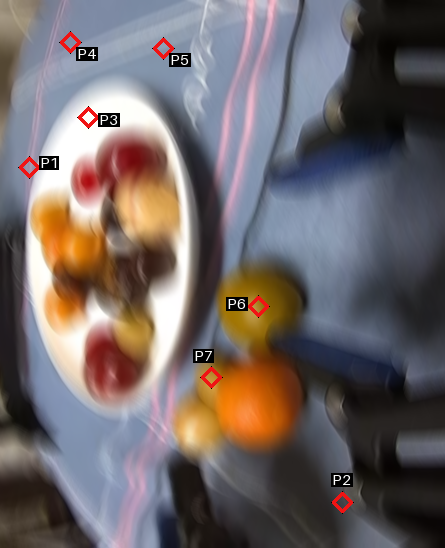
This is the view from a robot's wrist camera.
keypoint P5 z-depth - 186 mm
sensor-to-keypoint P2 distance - 138 mm
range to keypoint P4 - 268 mm
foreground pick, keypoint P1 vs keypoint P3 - keypoint P3
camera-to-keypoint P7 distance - 169 mm
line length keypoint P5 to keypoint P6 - 194 mm
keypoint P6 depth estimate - 134 mm
